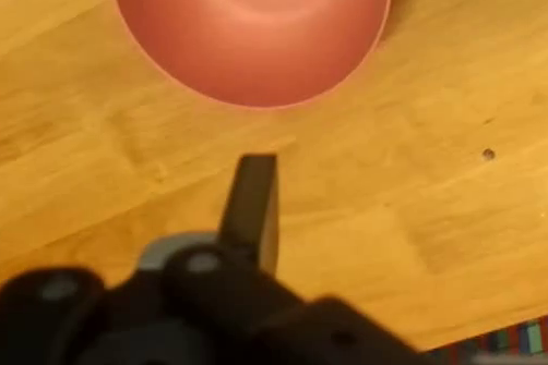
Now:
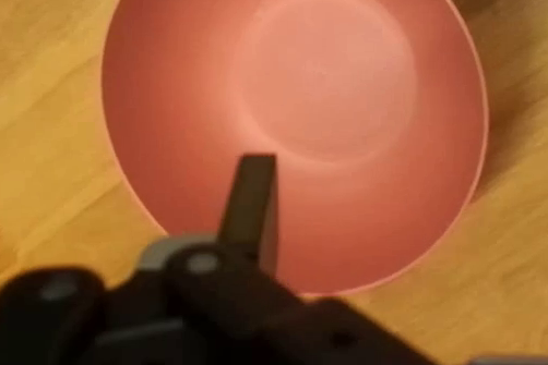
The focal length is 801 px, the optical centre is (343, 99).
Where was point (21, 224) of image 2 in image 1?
[1, 32]
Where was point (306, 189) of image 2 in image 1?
[248, 34]
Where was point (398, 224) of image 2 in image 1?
[312, 66]
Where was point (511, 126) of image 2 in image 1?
[397, 7]
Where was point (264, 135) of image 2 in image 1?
out of view
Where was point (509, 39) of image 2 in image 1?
out of view
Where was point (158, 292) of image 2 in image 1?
on the gripper
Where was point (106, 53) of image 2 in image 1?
out of view
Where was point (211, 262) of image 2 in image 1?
on the gripper
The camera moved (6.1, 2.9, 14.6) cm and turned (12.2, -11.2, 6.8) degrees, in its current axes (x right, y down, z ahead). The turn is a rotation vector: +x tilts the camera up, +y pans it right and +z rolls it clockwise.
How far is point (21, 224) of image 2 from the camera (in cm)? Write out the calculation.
In image 1: (1, 32)
Lens distortion: small
Corrected for the turn = (1, 32) rotated by (-12.2, 11.2, -6.8) degrees = (176, 232)
Shift in x = 176 - 21 = 155 px
Pixels from centre = 176 - 343 = -167 px
Depth = (focal length · move right - pixels from centre · move ahead) / shift = (801 · 6.1 - (-167) · 14.6) / 155 = (4886.1 - (-2438.2)) / 155 = 7324.3 / 155 = 47.3 cm
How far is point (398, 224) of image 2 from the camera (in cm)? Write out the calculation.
In image 1: (312, 66)
Lens distortion: small
Corrected for the turn = (312, 66) rotated by (-12.2, 11.2, -6.8) degrees = (477, 233)
Shift in x = 477 - 398 = 79 px
Pixels from centre = 477 - 343 = 134 px
Depth = (focal length · move right - pixels from centre · move ahead) / shift = (801 · 6.1 - 134 · 14.6) / 79 = (4886.1 - 1956.4) / 79 = 2929.7 / 79 = 37.1 cm
